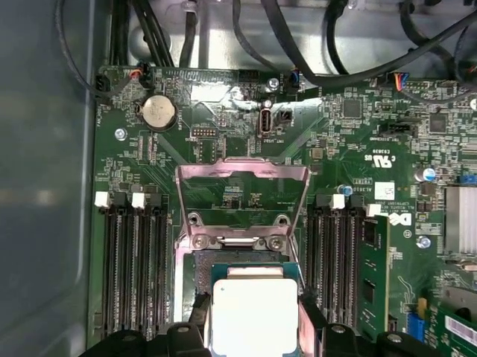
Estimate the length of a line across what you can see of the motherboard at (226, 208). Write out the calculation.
True size ≈ 22.8 cm
Opposite edges: (94, 205), (471, 216)
Size in the image = sqrt((471 - 94)^2 + (216 - 205)^2) = 377 px
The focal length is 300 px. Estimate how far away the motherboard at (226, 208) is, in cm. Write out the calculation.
Depth = focal length * true size / size in the image = 300 * 22.8 / 377 = 18.1 cm
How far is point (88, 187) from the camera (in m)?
0.180
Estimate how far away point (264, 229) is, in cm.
18.4
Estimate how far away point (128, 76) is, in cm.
16.5
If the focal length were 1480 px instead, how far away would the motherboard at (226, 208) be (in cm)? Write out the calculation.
Depth = focal length * true size / size in the image = 1480 * 22.8 / 377 = 89.5 cm
